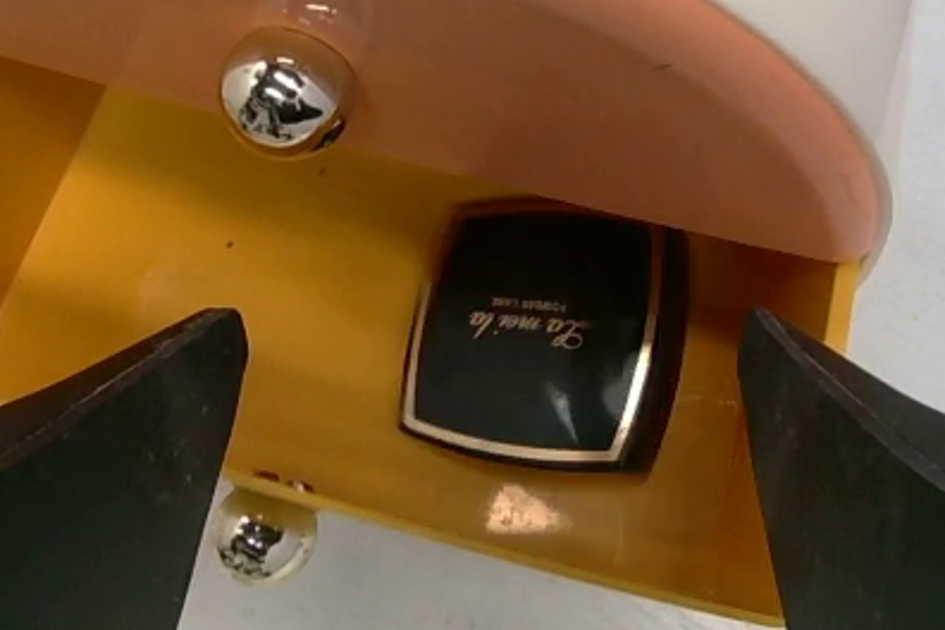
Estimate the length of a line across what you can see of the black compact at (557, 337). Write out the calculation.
Actual size ≈ 6.6 cm
Opposite edges: (419, 314), (678, 357)
Size in pixels = √((678 − 419)² + (357 − 314)²) = 263 px
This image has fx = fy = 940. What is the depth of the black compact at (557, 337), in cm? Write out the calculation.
Distance from the camera = focal length × actual size / size in pixels = 940 × 6.6 / 263 = 23.6 cm
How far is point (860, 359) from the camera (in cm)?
35.3
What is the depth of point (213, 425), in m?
0.139
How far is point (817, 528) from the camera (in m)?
0.112
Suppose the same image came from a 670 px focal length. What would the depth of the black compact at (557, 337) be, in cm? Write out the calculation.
Distance from the camera = focal length × actual size / size in pixels = 670 × 6.6 / 263 = 16.8 cm
